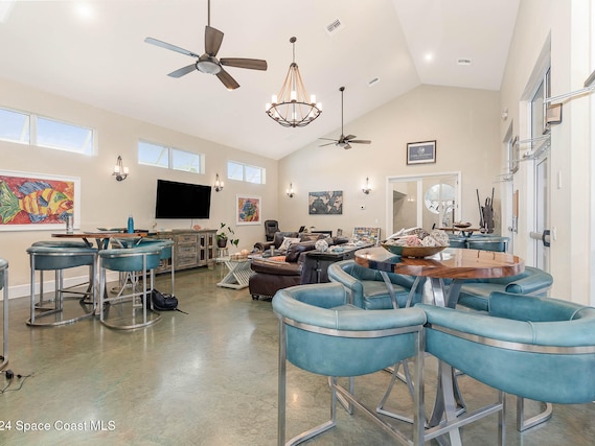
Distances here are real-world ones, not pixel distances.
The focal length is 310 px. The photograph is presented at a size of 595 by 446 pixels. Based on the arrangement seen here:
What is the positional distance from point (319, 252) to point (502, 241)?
2.29 meters

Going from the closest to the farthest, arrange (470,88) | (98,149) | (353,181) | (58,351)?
(58,351)
(98,149)
(470,88)
(353,181)

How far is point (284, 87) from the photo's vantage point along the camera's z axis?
6.21 meters

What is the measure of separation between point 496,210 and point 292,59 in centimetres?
561

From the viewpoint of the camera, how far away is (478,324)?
41.6 inches

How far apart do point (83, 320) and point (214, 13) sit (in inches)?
169

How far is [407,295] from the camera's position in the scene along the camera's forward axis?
2.23m

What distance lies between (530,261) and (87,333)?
492 cm

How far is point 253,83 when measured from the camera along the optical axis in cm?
604

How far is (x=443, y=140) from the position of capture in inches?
307

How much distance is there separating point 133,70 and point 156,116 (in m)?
1.46

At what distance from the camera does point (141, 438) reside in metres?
1.73

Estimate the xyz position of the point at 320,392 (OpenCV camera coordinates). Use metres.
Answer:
(0.16, 1.19, 2.15)

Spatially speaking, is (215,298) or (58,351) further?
(215,298)

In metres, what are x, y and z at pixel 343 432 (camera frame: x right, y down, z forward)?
(0.26, 1.19, 1.73)

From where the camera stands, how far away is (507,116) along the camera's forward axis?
526 centimetres

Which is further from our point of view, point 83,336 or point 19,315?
point 19,315

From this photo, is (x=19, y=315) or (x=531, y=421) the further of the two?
(x=19, y=315)

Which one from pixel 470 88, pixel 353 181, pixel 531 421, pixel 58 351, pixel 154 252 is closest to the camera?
pixel 531 421

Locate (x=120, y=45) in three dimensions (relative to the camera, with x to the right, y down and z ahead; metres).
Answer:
(-2.48, -2.50, 4.40)

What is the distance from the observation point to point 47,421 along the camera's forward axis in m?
1.88

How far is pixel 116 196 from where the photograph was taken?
5.96 meters

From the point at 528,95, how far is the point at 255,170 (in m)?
7.23
